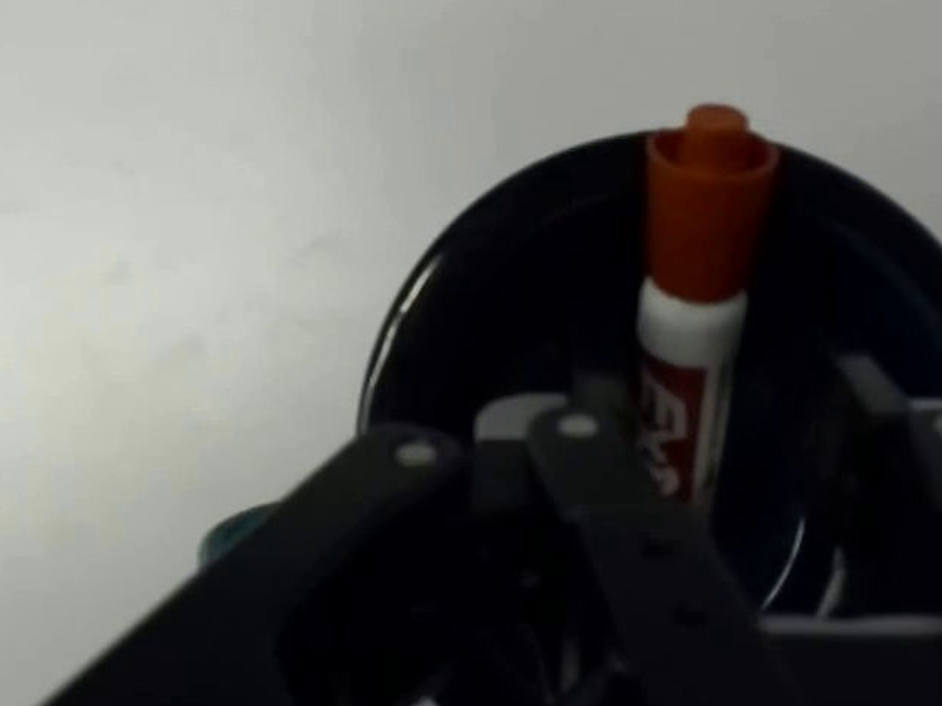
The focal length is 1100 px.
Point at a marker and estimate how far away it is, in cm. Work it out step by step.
Location: (710, 159)
Edge pixels: (641, 293), (745, 314)
Span in the image = √((745 − 641)² + (314 − 293)²) = 106 px
Physical span ≈ 1.6 cm
Depth = focal length × physical span ÷ span in the image = 1100 × 1.6 ÷ 106 = 16.6 cm
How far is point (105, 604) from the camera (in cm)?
24.5
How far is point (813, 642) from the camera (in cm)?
9.4
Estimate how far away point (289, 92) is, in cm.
27.6
